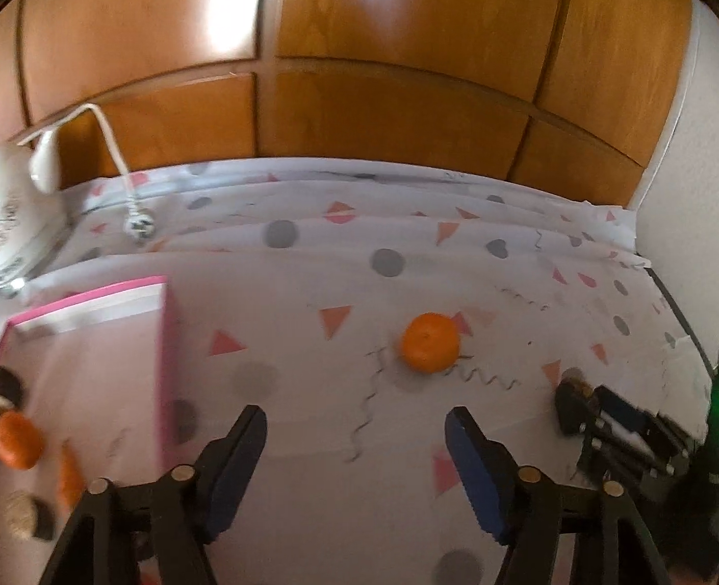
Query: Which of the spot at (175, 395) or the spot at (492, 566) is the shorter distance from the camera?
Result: It looks like the spot at (492, 566) is nearer.
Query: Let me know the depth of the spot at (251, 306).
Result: Roughly 22.0 centimeters.
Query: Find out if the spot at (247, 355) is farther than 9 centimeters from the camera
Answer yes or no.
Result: yes
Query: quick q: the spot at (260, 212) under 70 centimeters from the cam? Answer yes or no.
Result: yes
